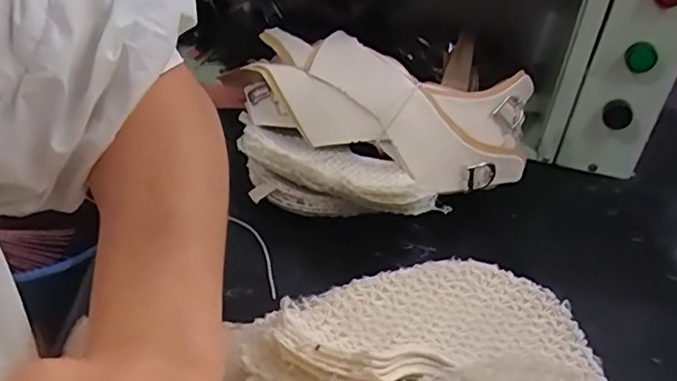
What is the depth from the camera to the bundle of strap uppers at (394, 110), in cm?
58.1
